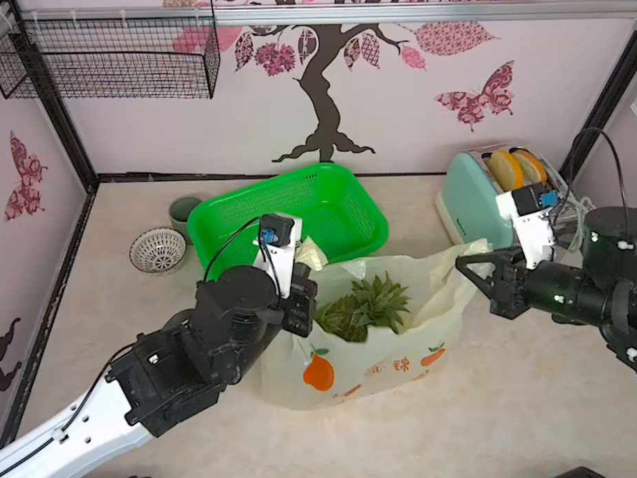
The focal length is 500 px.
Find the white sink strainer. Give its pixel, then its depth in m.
(155, 249), 1.068 m
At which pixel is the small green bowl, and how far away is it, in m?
(181, 210), 1.080 m
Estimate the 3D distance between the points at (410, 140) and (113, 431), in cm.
96.4
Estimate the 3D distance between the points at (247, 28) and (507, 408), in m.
0.854
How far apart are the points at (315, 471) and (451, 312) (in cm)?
36.0
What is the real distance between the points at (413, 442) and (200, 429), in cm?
36.2
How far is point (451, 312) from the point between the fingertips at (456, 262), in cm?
7.3
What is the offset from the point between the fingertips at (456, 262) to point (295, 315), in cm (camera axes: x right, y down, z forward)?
-20.7, 5.6, -7.1
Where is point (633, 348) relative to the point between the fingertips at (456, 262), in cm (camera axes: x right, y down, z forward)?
9.7, 6.2, -20.3
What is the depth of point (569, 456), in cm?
83.0
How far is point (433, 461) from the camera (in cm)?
82.4
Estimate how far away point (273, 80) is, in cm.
107.8
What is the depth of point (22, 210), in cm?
99.9
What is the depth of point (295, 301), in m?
0.567
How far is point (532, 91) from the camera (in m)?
1.112
